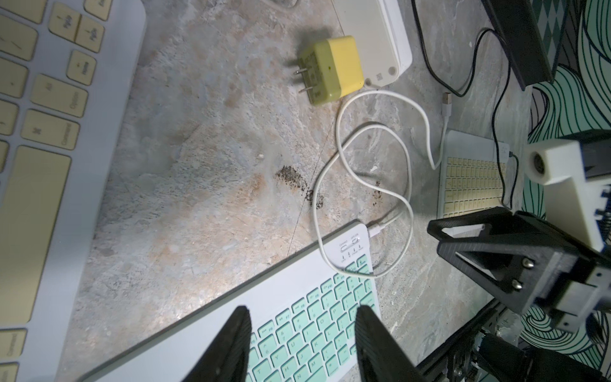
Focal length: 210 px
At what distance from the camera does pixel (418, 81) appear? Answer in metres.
The camera is separated from pixel (418, 81) by 0.266 metres.
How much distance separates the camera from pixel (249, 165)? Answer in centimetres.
The camera sees pixel (249, 165) at a depth of 16.8 centimetres.
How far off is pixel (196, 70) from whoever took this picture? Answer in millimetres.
Pixel (196, 70) is at a depth of 144 millimetres.
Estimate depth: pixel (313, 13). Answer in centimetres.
In camera coordinates, pixel (313, 13) has a depth of 18.5 centimetres.
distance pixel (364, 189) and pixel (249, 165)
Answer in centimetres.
The distance separating pixel (364, 189) and pixel (249, 165) is roughly 12.8 centimetres.
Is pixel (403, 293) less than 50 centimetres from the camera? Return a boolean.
true
